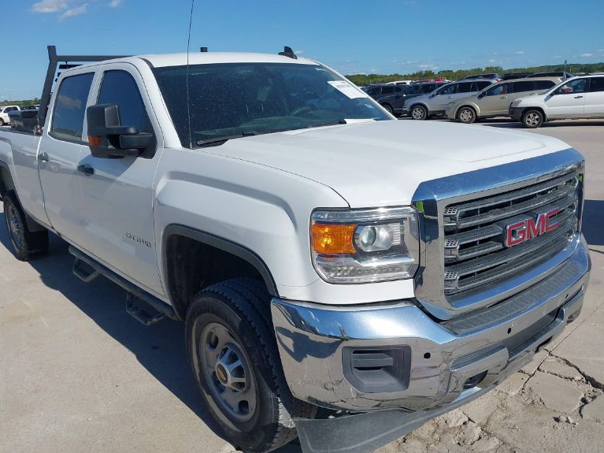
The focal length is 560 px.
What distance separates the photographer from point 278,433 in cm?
263

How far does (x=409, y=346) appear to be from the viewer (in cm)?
221

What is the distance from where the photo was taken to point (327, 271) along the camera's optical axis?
2.30 metres

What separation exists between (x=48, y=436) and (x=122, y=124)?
1.97m

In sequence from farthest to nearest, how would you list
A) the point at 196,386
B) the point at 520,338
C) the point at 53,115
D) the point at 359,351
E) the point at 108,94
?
the point at 53,115 → the point at 108,94 → the point at 196,386 → the point at 520,338 → the point at 359,351

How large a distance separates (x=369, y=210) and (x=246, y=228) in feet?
1.90

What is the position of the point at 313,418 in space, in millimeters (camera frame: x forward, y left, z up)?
(2585, -50, -886)

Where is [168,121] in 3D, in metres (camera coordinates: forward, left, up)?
(3.24, 0.78, 0.61)

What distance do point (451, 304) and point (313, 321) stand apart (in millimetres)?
602

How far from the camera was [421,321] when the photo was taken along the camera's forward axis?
2.27 m

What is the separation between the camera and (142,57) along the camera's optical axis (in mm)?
3748

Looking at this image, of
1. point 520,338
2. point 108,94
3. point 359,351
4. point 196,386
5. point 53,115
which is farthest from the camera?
point 53,115

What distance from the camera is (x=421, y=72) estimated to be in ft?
229

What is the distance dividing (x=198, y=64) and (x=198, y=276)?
1459 millimetres

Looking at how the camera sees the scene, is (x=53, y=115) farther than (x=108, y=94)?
Yes

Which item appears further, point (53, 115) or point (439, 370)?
point (53, 115)

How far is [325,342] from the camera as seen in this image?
2216 millimetres

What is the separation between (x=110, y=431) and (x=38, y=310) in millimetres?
2229

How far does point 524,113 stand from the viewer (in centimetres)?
1884

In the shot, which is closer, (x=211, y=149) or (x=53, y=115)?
(x=211, y=149)

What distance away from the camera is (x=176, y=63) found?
3.66 meters

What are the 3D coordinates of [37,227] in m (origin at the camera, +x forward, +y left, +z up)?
(6.16, 2.95, -0.01)

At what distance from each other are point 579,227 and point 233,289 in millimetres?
2035
